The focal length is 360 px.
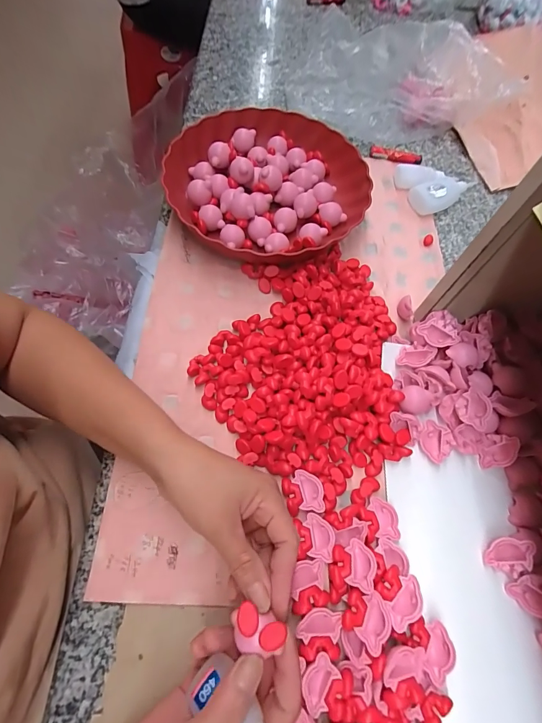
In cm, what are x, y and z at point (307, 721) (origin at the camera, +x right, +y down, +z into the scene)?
(2.6, 25.1, 25.1)

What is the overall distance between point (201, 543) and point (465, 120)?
0.660 m

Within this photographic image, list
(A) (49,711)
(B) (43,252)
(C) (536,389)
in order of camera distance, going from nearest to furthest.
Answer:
1. (A) (49,711)
2. (C) (536,389)
3. (B) (43,252)

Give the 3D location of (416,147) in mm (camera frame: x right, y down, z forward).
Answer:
(217, -319, 537)

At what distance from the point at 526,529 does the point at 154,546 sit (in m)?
0.318

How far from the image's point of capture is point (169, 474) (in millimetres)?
251

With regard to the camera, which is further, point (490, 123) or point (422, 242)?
point (490, 123)

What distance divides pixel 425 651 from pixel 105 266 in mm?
964

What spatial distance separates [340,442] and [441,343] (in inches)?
5.49

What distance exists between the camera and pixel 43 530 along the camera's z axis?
0.934 feet

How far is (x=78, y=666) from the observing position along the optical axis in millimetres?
267

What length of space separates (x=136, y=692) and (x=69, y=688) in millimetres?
49

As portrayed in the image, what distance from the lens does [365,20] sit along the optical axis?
2.186ft

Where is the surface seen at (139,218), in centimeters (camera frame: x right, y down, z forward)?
(-31.5, -34.3, 86.3)

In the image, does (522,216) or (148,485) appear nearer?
(522,216)

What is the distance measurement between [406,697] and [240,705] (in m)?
0.127

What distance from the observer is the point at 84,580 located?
289 mm

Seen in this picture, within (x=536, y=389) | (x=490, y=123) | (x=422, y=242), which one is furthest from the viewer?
(x=490, y=123)

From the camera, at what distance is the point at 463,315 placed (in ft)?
1.216

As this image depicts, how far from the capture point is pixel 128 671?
26.7 centimetres

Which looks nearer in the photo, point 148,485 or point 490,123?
point 148,485

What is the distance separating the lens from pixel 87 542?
30.0 cm

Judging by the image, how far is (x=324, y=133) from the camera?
0.473 metres
